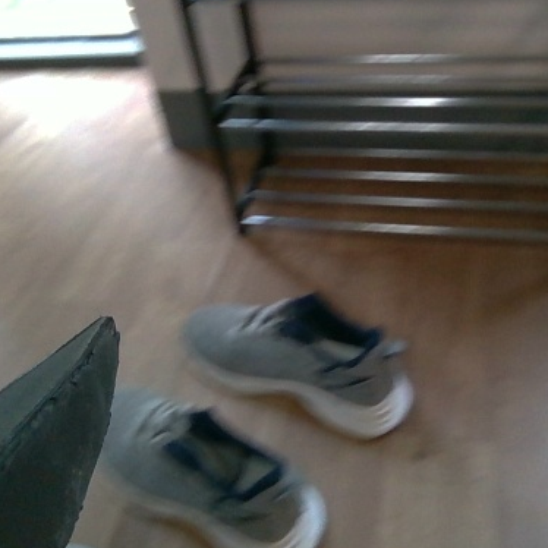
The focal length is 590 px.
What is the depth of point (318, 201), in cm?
90.8
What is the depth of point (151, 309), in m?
0.77
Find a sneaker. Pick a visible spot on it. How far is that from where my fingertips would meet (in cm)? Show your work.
Where the fingertips would meet: pixel (359, 338), depth ~ 10.0 cm
Sneaker: pixel (172, 457), depth ~ 53.5 cm
Ahead = object depth - fingertip depth = 53.5 - 10.0 = 43.5 cm
Right of the fingertips ~ -13.8 cm
Down from the fingertips ~ 20.8 cm
Distance = sqrt(ahead**2 + right**2 + down**2) = sqrt(43.5**2 + (-13.8)**2 + 20.8**2) = 50.2 cm
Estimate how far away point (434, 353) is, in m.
0.68
